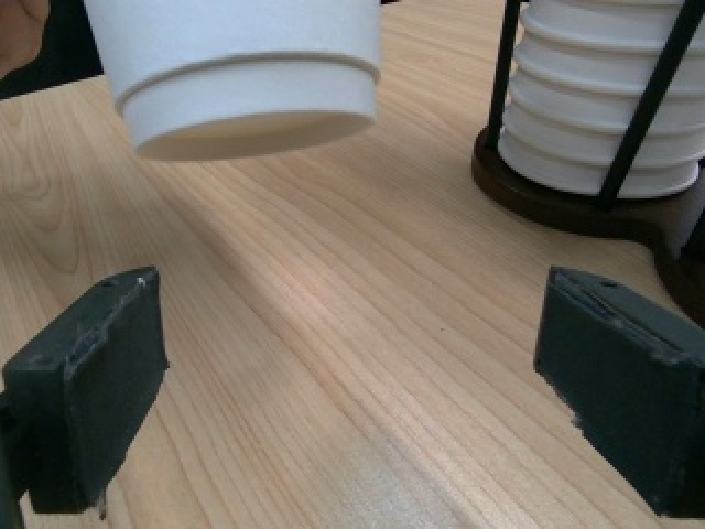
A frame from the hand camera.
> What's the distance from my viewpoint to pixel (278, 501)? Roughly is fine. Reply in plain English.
Somewhere near 5 in.
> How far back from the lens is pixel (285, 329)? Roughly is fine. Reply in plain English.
7 in, roughly.
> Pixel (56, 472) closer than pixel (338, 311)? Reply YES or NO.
YES
